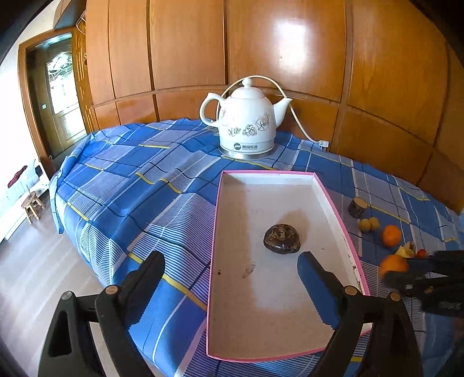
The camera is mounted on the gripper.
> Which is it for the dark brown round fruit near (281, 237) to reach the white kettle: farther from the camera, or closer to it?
farther
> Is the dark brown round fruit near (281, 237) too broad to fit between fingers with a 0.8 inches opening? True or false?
True
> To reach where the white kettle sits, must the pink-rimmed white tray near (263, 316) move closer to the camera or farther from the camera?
farther
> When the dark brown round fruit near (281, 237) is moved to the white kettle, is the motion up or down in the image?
up
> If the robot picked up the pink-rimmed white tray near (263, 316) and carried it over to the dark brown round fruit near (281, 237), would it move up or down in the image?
up
